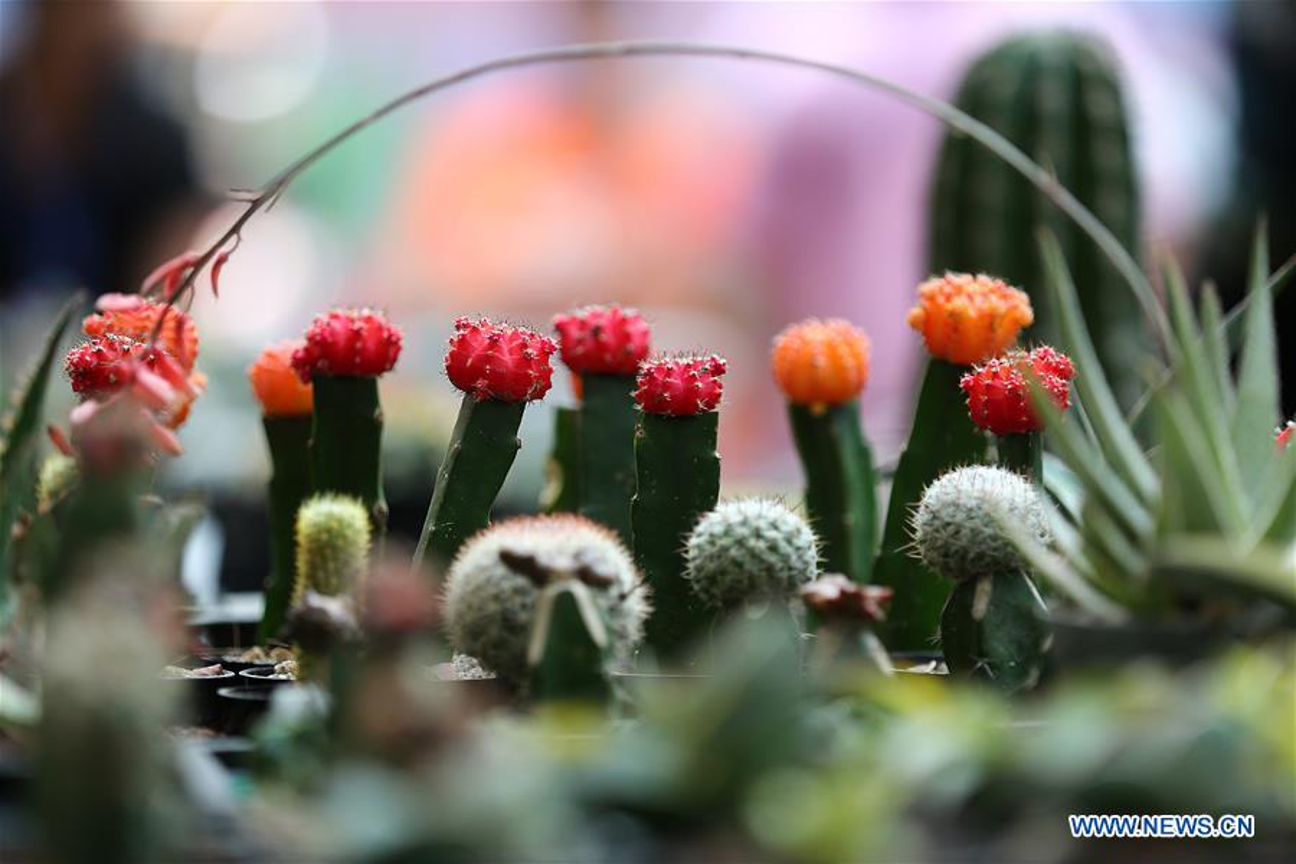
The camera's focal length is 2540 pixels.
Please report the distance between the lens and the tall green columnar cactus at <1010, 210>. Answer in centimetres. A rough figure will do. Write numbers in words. one hundred twenty-four centimetres
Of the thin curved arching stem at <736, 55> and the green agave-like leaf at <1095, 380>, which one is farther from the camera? the thin curved arching stem
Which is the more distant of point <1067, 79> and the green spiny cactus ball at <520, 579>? point <1067, 79>
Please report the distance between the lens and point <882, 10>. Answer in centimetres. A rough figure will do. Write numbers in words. one hundred seventy-two centimetres
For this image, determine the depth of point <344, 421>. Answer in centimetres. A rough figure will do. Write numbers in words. seventy-five centimetres
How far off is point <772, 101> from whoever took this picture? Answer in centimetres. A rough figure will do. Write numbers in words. one hundred seventy centimetres
